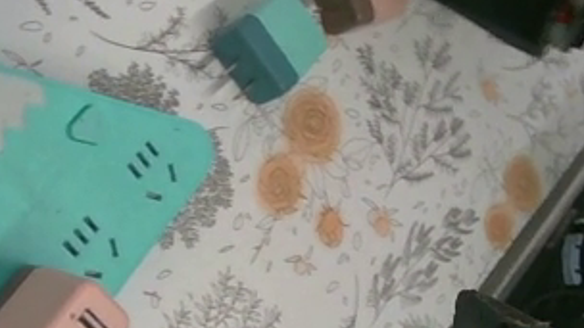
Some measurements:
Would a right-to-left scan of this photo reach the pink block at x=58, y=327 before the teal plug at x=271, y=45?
no
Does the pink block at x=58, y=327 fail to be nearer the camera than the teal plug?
no
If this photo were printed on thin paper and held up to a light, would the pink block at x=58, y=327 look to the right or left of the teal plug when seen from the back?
right
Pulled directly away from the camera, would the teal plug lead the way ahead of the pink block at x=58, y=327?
yes
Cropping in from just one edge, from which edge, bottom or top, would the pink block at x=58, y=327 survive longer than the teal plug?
top
